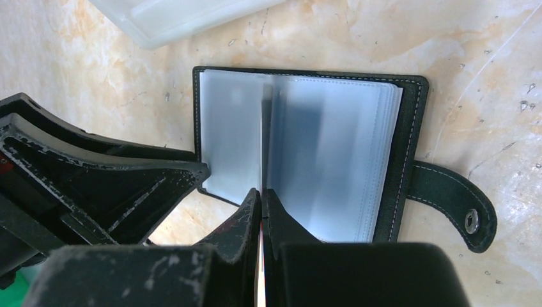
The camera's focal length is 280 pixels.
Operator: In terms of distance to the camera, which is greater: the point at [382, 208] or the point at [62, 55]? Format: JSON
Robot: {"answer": "point at [62, 55]"}
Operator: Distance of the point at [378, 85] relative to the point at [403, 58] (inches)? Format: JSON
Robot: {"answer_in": 0.7}
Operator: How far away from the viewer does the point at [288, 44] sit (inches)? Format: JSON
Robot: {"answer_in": 6.7}
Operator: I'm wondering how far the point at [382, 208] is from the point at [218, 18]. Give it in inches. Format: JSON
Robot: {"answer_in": 5.5}
